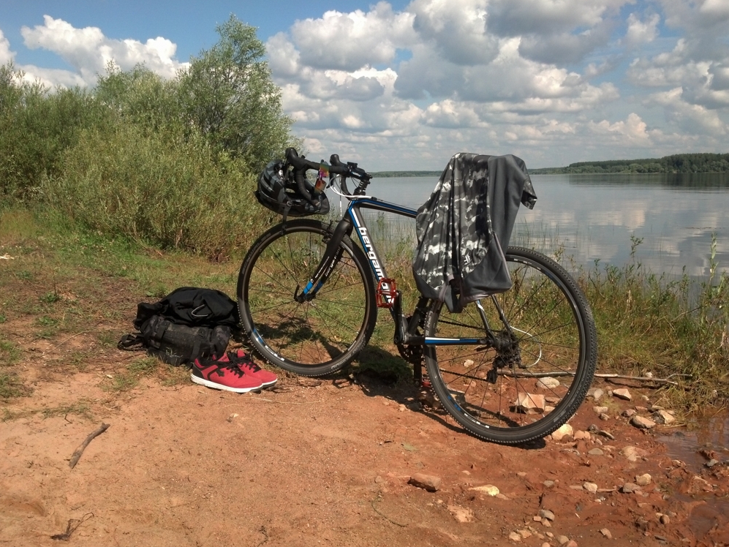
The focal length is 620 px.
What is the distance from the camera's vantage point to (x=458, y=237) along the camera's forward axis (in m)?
3.64

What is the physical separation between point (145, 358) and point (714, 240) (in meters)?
5.11

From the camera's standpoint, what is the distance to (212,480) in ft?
9.57

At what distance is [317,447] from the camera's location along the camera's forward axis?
3.36 meters

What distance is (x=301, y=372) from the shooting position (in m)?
4.39

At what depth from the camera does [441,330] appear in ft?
13.6

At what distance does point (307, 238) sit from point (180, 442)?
1.83m

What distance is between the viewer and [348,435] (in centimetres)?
355

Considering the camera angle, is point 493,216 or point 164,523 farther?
point 493,216

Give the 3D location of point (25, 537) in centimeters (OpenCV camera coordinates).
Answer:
(-128, 100, 236)

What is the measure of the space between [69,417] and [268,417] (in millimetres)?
1060

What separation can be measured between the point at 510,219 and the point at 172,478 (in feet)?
7.25

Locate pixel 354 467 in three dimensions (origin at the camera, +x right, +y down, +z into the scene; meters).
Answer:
(-0.05, 0.99, 3.19)

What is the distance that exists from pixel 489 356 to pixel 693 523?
1.63 meters

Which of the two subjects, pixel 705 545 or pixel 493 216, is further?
pixel 493 216

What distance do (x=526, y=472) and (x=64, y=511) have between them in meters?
2.23

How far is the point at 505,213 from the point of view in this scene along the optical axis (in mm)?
3523

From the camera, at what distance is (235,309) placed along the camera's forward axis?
15.7 ft

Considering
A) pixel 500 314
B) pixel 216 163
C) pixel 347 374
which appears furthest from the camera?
pixel 216 163

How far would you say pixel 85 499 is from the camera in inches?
104

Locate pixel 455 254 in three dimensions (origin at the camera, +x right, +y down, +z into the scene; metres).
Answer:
(0.54, -0.11, 3.66)

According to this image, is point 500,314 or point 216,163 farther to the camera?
point 216,163

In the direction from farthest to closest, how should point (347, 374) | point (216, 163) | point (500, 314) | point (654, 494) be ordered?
point (216, 163) → point (347, 374) → point (500, 314) → point (654, 494)
